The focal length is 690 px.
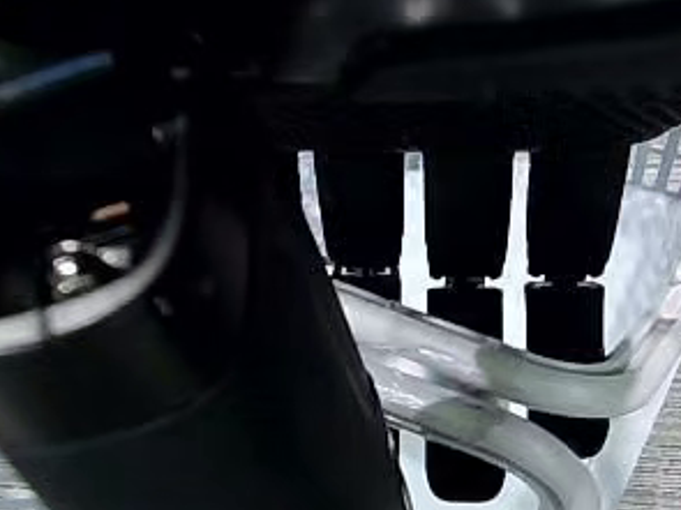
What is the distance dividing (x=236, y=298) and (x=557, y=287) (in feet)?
0.274

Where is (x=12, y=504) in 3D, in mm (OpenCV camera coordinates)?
(-155, 119, 335)

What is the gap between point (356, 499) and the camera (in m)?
0.068

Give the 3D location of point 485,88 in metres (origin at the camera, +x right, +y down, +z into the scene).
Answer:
(0.013, -0.015, 0.064)

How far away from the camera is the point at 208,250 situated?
0.166ft

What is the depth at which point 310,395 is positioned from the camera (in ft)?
0.197

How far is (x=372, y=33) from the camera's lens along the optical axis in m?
0.057

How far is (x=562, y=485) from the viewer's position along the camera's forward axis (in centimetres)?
11.6

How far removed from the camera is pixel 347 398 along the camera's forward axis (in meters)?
0.066

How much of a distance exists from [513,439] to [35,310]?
0.081m

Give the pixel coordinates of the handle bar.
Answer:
[453,416]

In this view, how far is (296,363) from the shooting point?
5.8 centimetres

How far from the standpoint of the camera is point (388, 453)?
76 millimetres

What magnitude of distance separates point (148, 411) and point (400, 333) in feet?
0.197

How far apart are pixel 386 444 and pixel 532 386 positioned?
0.125ft
